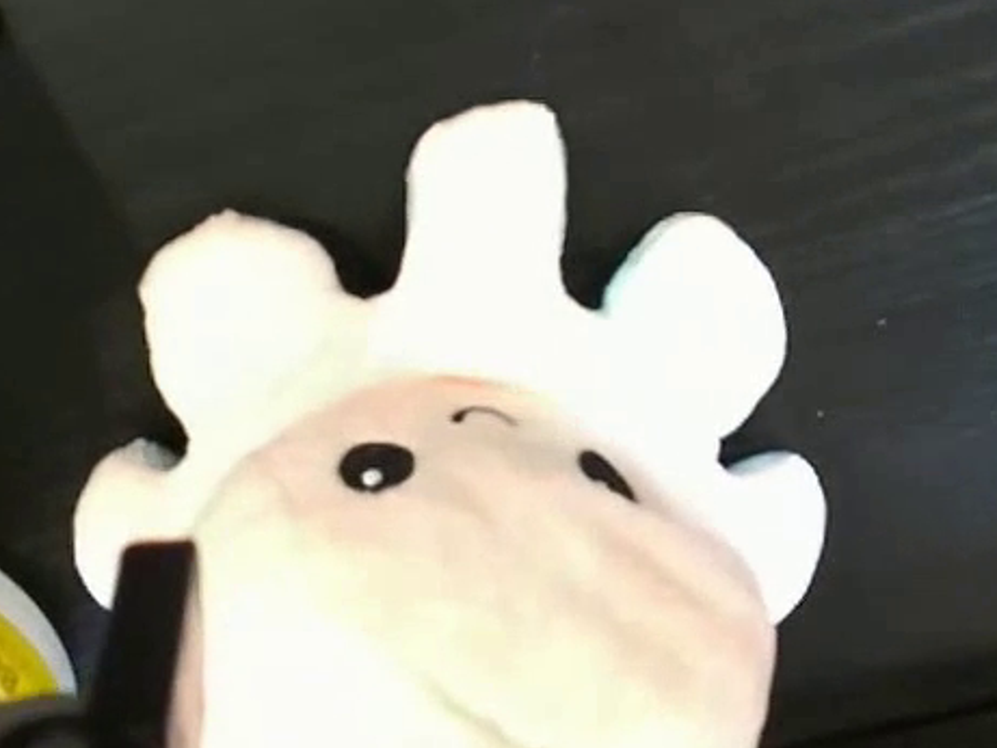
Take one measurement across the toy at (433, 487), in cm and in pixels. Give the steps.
Physical size ~ 14.1 cm
Edge pixels: (165, 404), (799, 602)
Size in the image = sqrt((799 - 165)**2 + (602 - 404)**2) = 664 px
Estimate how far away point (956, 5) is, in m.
0.316
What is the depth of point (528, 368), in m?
0.304
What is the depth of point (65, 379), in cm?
34.9
